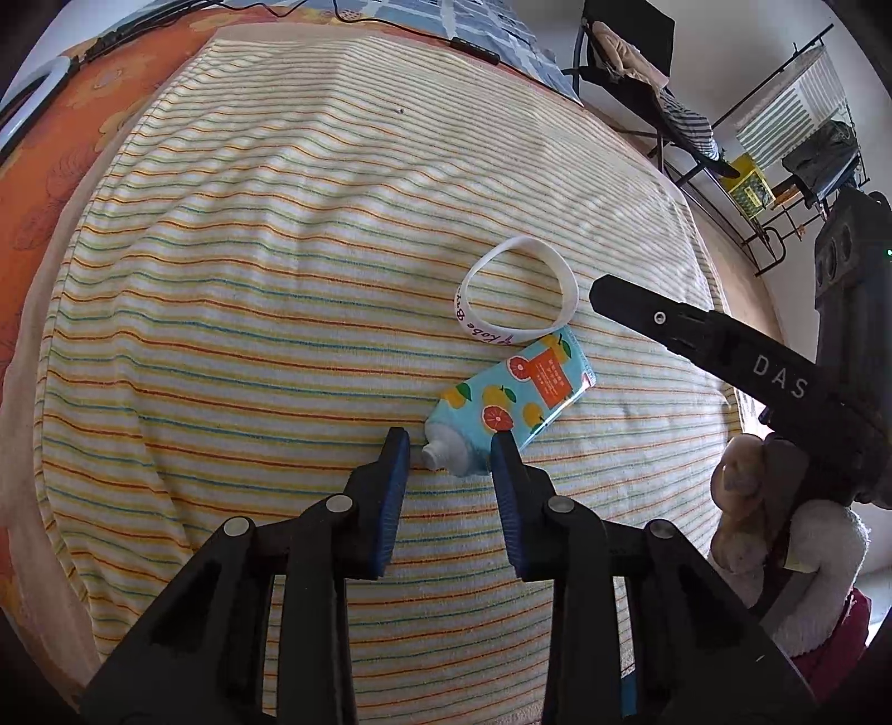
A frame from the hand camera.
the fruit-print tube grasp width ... 3.5 cm
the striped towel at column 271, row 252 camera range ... 12.1 cm
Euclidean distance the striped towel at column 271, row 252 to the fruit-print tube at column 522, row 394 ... 11.9 cm
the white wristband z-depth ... 14.5 cm
